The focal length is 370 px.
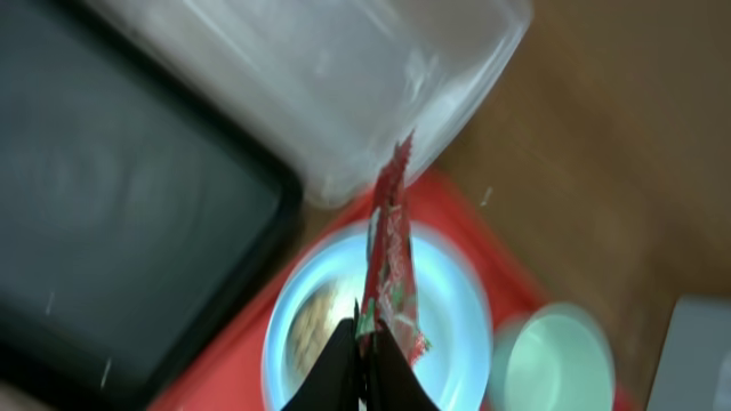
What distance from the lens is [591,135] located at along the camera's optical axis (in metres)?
0.435

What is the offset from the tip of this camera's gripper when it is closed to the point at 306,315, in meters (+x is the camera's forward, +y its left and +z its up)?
(0.176, 0.043, -0.046)

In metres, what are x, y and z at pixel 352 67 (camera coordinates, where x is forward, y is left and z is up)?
(0.322, 0.012, 0.121)

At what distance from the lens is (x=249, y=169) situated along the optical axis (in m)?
0.275

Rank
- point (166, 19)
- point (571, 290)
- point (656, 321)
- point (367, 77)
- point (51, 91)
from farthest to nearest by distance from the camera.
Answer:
point (656, 321) > point (571, 290) > point (367, 77) > point (166, 19) > point (51, 91)

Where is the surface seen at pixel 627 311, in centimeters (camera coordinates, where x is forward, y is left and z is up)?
(40.9, -29.1, -11.6)

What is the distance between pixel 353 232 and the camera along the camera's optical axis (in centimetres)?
29.4

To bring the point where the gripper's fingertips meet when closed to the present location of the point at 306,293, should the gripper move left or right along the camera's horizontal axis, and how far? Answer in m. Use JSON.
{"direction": "left", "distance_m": 0.043}

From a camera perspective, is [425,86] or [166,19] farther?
[425,86]

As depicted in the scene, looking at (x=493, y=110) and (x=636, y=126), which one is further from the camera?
(x=636, y=126)

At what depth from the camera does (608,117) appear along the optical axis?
1.484 feet

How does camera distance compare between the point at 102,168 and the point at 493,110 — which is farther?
the point at 493,110

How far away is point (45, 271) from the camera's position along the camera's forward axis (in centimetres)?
21.8

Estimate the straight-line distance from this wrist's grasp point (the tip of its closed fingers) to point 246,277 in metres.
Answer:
0.182

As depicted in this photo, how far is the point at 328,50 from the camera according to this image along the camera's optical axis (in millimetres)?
316

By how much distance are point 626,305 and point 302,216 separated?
14.80 inches

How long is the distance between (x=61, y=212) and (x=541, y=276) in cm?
39.7

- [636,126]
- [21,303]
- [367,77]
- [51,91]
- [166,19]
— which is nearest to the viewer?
[21,303]

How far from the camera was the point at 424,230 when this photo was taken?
0.324 meters

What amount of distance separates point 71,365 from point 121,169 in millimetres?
122

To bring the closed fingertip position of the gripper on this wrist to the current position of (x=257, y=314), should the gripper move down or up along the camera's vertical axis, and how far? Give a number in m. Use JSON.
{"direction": "down", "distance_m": 0.041}

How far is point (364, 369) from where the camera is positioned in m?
0.075

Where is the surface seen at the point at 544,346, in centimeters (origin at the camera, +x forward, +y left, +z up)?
(35.2, -17.0, -13.4)

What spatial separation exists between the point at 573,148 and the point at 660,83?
8.20 inches

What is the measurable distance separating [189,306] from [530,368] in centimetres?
30.0

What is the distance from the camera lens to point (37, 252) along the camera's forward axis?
8.59 inches

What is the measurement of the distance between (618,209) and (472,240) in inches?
8.70
